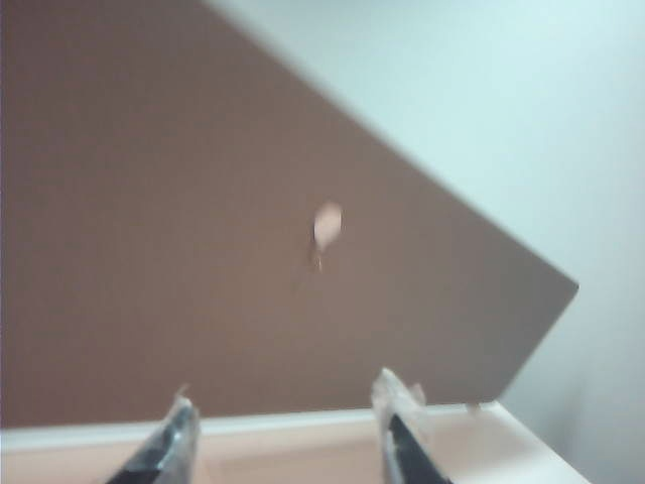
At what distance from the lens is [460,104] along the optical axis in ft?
4.464

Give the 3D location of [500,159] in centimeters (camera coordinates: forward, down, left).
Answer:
(129.2, -23.5, -47.6)

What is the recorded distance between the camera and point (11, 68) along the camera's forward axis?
8.90 inches

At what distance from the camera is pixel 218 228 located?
1.150 ft

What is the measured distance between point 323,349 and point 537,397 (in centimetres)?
100.3

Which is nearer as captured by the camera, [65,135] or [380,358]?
[65,135]

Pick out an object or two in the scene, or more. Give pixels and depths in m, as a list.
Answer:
- brown partition (203, 202): 0.331 m

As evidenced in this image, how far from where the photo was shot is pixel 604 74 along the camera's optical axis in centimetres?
113.0

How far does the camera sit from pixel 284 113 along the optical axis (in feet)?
1.099

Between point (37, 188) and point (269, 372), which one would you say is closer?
point (37, 188)

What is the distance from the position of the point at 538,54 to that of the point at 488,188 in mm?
369

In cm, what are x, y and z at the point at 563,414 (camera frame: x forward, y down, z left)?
(122.9, 45.9, -62.2)

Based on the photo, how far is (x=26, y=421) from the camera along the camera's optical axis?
33.2cm

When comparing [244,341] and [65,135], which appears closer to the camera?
[65,135]

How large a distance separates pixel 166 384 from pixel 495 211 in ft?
3.638

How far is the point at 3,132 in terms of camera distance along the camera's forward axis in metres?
0.238

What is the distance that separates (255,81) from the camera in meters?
0.308

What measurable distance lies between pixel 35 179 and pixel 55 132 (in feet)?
0.098
